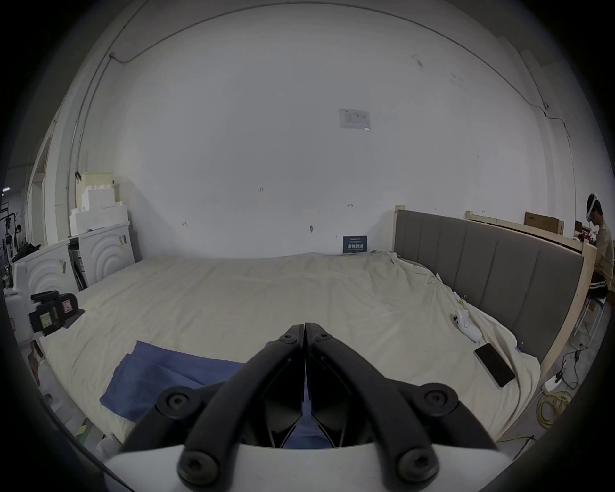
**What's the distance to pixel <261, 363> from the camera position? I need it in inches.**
Around 2.5 inches

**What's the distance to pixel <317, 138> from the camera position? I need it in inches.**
Around 43.0 inches

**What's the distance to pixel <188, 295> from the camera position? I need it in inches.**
Around 25.7 inches

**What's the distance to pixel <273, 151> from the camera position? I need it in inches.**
Around 43.6 inches

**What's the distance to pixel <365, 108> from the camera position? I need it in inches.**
Around 40.7 inches

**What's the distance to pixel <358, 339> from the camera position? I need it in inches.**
Around 17.4 inches

